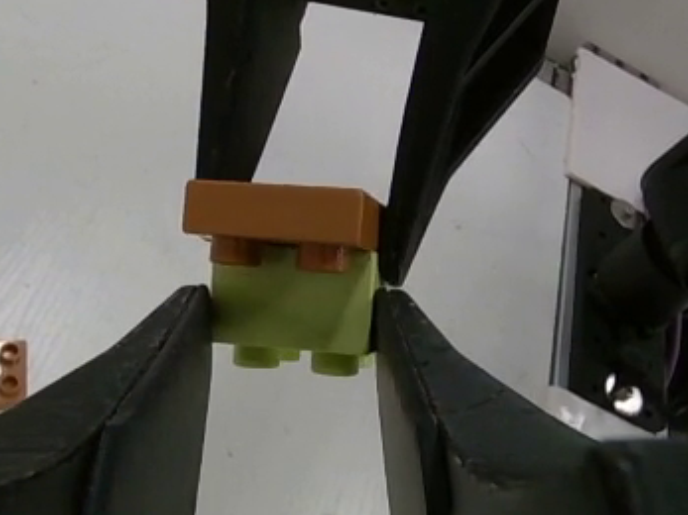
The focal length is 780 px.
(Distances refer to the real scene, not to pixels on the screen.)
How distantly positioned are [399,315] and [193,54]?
0.448 meters

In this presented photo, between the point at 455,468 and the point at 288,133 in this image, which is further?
the point at 288,133

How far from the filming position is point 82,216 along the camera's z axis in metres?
0.426

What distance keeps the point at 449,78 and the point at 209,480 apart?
290 millimetres

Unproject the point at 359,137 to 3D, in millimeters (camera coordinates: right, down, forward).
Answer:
(11, -87, 558)

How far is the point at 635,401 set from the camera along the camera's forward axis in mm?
515

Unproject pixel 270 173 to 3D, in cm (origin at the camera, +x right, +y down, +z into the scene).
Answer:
(-4.8, -5.5, 50.2)

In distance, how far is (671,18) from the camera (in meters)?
0.715

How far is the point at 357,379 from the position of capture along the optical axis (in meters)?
0.445

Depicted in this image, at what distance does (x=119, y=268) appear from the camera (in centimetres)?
41.9

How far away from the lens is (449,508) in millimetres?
67

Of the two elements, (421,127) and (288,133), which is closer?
(421,127)

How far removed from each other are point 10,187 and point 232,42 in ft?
1.038

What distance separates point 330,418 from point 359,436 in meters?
0.019

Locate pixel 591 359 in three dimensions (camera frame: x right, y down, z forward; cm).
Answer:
(16.3, 6.7, 51.9)

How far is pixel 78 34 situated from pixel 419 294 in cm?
28.0

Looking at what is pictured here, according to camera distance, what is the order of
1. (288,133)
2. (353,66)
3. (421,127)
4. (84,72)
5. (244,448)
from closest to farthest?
(421,127) < (244,448) < (84,72) < (288,133) < (353,66)

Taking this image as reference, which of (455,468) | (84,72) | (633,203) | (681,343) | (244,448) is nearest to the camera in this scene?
(455,468)

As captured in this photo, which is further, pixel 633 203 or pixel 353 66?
pixel 633 203

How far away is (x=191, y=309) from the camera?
0.426 feet

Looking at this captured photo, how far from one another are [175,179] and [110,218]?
2.06 inches

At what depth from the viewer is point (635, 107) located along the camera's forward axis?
0.727 m

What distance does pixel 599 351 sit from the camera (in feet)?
1.729
